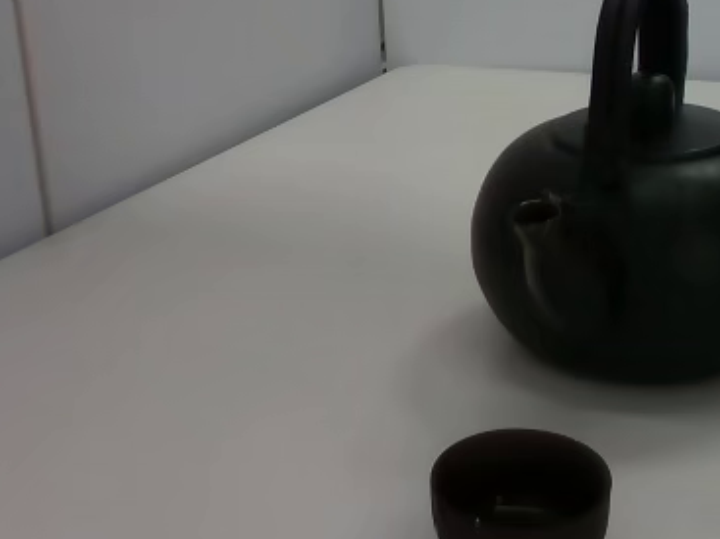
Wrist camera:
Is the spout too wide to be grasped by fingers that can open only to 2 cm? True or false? True
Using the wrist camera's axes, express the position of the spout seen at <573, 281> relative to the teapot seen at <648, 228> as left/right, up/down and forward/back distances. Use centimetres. Left: 2.6 cm, down: 1.8 cm, back: 0.5 cm
